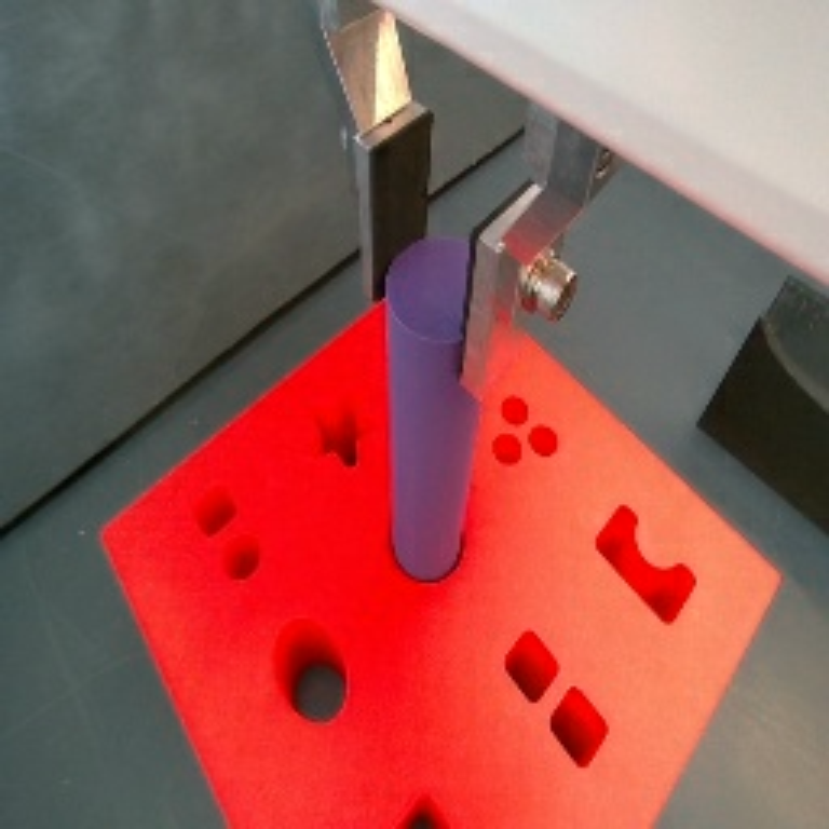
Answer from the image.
the cylinder located at (432,416) grip opening (cm) ... 2.8
the cylinder located at (432,416) longest visible dimension (cm) ... 12.0
distance the red block located at (594,616) to the cylinder located at (432,416) (cm) ... 12.0
larger camera distance the cylinder located at (432,416) or the red block located at (594,616) ... red block
